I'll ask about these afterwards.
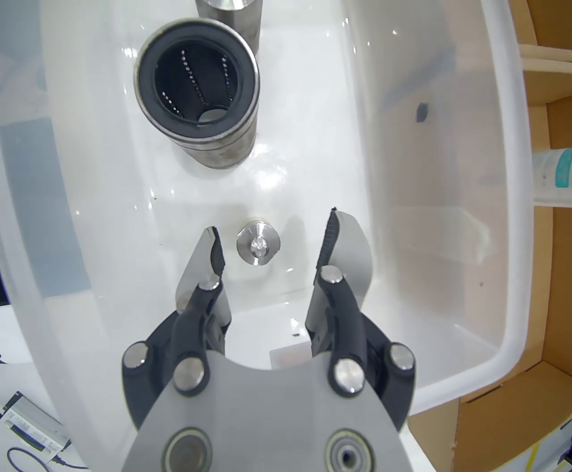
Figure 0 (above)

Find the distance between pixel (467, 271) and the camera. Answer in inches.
About 4.2 in.
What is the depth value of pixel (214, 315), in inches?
About 3.1 in.
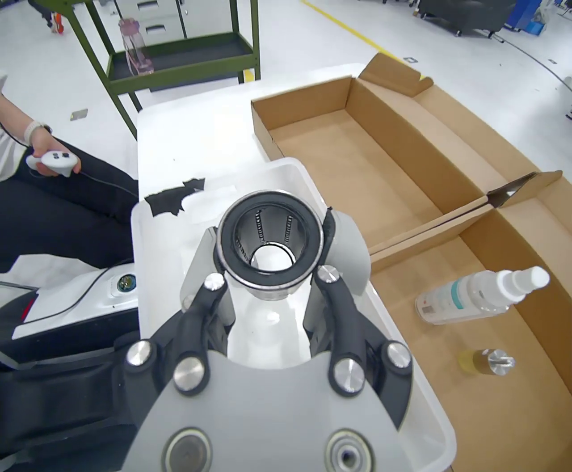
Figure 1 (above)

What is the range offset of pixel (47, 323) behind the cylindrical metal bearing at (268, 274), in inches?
About 13.8 in.
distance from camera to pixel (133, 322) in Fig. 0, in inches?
About 6.4 in.
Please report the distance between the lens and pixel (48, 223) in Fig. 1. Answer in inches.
About 18.2 in.
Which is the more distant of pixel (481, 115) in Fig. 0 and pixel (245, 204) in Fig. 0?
Pixel (245, 204) in Fig. 0.
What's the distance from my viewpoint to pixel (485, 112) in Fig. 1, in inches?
About 56.1 in.
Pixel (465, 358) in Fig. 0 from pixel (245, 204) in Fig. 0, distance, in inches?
About 6.4 in.
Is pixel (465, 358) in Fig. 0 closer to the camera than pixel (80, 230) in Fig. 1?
Yes.
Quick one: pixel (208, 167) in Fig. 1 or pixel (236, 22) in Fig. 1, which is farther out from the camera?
Pixel (236, 22) in Fig. 1.
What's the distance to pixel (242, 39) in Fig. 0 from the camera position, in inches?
About 3.2 in.
